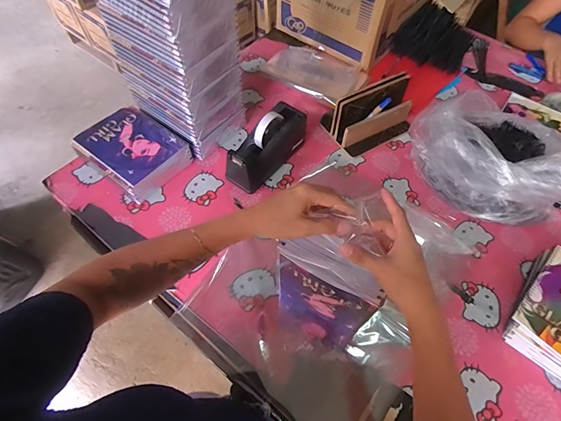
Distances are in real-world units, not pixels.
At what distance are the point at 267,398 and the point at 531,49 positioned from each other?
1.256 m

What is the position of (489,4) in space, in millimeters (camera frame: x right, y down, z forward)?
(1311, -1289, 2123)

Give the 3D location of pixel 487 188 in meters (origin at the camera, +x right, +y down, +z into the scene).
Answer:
(0.406, -0.044, 0.666)

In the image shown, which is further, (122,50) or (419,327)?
(122,50)

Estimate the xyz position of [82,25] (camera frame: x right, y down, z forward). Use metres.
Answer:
(-1.305, -1.223, 2.332)

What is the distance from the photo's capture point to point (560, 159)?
2.033 ft

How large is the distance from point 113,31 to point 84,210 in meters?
0.362

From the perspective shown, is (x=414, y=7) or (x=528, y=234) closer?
(x=528, y=234)

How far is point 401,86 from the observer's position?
82.9 cm

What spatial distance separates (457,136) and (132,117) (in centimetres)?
70.0

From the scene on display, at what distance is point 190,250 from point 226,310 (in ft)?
0.768

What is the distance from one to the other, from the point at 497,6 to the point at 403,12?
157.1cm

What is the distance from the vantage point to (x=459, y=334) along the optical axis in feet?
2.016

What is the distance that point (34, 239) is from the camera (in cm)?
176.9

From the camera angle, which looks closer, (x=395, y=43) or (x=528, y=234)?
(x=528, y=234)

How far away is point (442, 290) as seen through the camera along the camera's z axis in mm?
656

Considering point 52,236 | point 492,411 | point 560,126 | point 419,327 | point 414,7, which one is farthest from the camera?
point 52,236

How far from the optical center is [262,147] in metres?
0.745

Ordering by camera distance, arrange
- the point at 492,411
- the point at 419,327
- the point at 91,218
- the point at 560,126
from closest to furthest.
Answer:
1. the point at 419,327
2. the point at 492,411
3. the point at 91,218
4. the point at 560,126

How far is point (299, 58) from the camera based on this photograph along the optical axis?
1073 millimetres

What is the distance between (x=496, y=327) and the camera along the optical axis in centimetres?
61.8

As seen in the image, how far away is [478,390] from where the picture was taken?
1.853 ft

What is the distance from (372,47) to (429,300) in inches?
31.08
